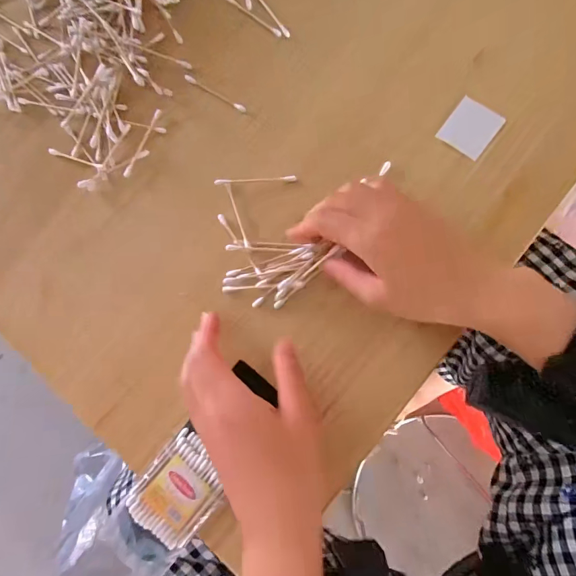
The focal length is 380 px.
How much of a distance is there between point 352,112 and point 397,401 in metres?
0.25

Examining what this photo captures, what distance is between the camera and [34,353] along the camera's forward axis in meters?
0.37

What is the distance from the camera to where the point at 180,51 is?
1.184 feet

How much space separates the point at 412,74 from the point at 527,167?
125 mm

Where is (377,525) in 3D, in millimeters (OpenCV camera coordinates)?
(180, 474, 762)

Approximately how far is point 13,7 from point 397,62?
0.39 metres

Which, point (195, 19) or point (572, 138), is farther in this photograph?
point (195, 19)

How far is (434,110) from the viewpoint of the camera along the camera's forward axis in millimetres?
323

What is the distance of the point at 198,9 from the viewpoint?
364mm

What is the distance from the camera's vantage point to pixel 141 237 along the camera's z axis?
1.203 feet

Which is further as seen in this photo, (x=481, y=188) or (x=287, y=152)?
(x=287, y=152)

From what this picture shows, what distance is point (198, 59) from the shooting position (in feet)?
1.18

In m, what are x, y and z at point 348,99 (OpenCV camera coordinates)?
(0.053, -0.168, 0.339)

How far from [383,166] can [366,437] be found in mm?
222

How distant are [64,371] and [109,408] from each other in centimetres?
6.1

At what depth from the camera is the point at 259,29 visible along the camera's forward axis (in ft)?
1.17

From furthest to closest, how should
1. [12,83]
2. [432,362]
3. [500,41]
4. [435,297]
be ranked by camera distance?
[12,83], [500,41], [432,362], [435,297]

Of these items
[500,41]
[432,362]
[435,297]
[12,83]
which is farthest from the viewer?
[12,83]

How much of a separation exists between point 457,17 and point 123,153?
32.2cm

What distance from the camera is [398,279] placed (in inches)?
9.82

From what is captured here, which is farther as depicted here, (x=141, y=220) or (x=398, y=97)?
(x=141, y=220)

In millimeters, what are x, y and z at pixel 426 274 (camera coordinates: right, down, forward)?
(90, -9, 247)

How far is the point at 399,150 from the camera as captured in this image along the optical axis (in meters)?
0.32
